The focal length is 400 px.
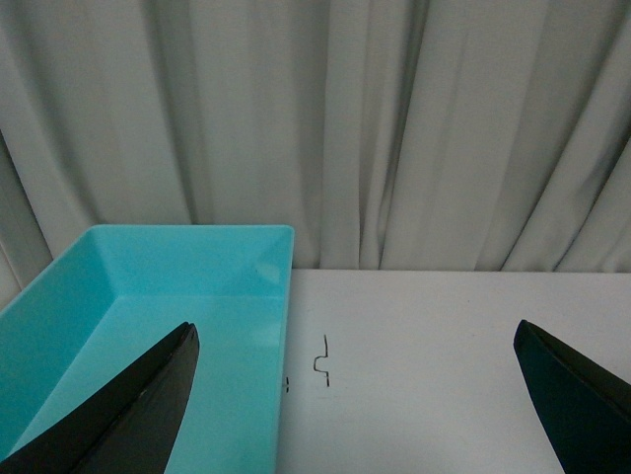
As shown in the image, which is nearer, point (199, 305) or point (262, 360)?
point (262, 360)

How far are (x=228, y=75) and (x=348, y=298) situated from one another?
29.7cm

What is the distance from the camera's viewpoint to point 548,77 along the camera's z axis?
0.419 m

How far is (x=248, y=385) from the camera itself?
0.389m

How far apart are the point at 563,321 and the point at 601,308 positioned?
0.067 meters

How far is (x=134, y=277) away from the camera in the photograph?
49.2 cm

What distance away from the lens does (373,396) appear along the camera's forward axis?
384 millimetres

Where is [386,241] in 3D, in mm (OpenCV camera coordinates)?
(96, -2, 529)

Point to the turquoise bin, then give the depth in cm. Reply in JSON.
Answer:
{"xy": [147, 297], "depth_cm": 50.3}

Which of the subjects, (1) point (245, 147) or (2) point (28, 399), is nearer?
(2) point (28, 399)

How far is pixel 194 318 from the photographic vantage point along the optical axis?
47.2cm

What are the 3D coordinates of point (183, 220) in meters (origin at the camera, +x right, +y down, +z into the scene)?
(-0.169, -0.028, 0.506)

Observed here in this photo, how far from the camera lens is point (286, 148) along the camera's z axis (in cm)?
45.7

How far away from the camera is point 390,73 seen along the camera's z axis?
0.401 meters

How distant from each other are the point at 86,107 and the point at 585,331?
63.4 cm

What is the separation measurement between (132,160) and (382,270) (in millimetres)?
353

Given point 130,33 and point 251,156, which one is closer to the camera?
point 130,33

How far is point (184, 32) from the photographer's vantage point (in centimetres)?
39.6
